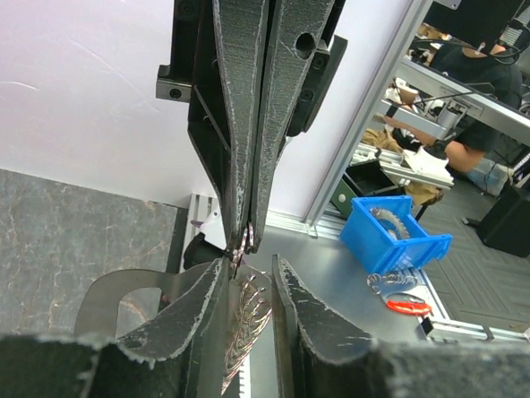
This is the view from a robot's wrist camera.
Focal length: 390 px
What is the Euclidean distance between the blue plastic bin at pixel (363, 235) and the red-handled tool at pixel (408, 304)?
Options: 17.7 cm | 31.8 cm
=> 17.7 cm
